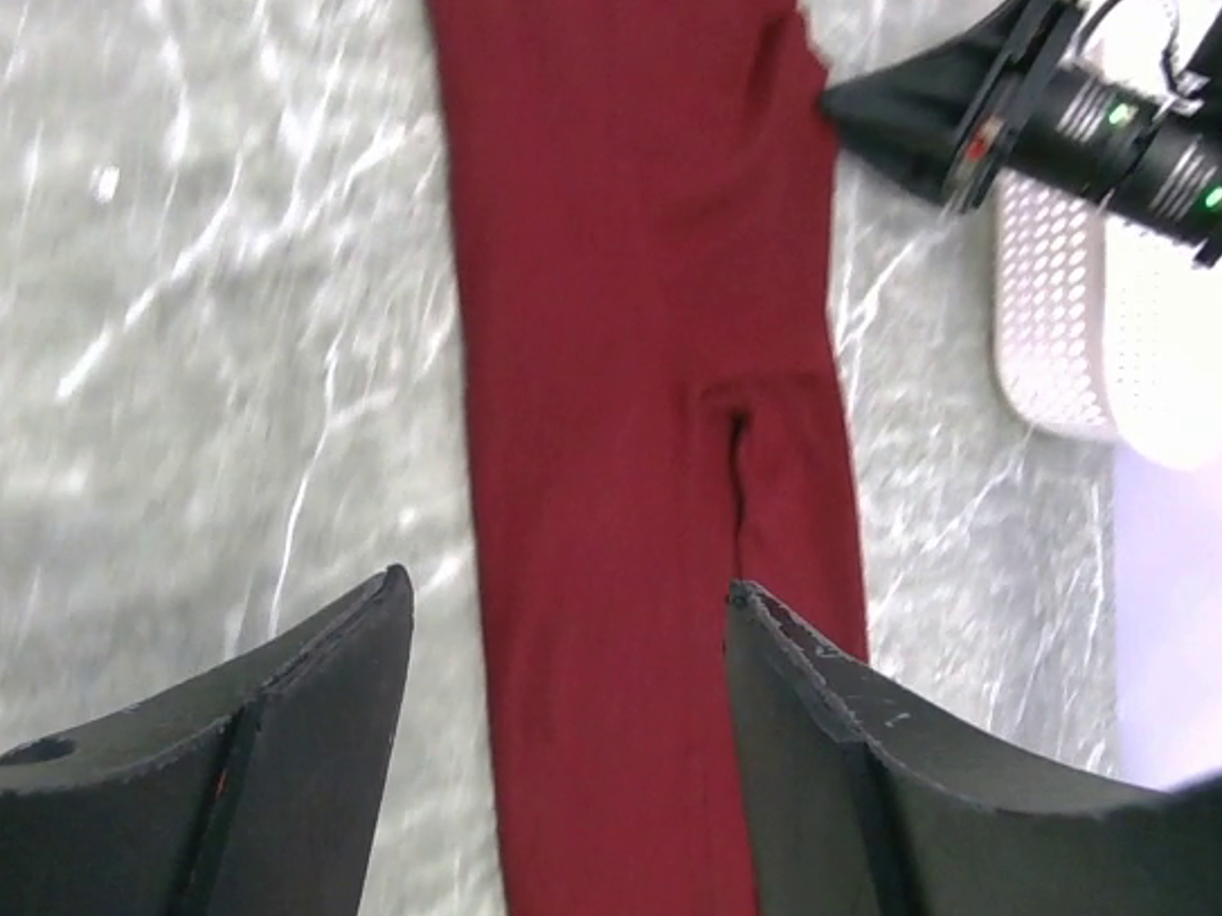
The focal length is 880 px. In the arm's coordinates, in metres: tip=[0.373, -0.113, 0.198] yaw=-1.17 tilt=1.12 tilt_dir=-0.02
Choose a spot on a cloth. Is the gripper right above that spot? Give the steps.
Cloth: at (640, 149)
Going straight down, the gripper lands at: (225, 576)
Gap right in the picture ~ 0.165 m
Gap up in the picture ~ 0.192 m
Picture right, in the arm's axes = (cos(yaw), sin(yaw)) = (cos(-1.17), sin(-1.17)) = (0.390, -0.921)
Picture up, in the arm's axes = (-sin(yaw), cos(yaw)) = (0.921, 0.390)
Move = gap right * picture right + gap up * picture up = 0.165 * (0.390, -0.921) + 0.192 * (0.921, 0.390) = (0.241, -0.077) m
Target = tip + move = (0.373, -0.113) + (0.241, -0.077) = (0.614, -0.190) m
Distance to move = sqrt(0.241**2 + (-0.077)**2) = 0.253 m
Lined up (within 0.02 m)? 0.253 >= 0.02, so no
